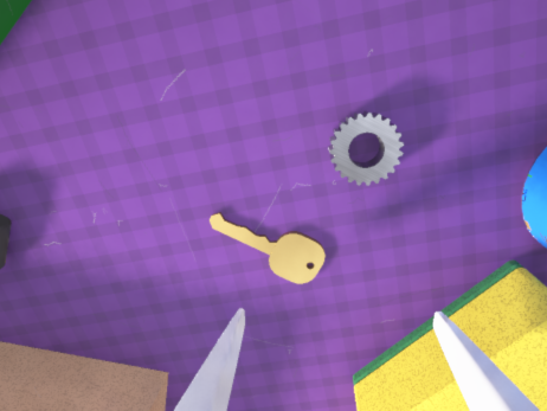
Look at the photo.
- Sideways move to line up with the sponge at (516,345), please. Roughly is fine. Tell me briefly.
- It comes to 7cm to the right.
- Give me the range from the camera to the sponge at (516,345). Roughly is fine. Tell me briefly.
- 13cm or so.
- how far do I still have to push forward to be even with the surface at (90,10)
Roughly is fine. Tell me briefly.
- 3cm more.
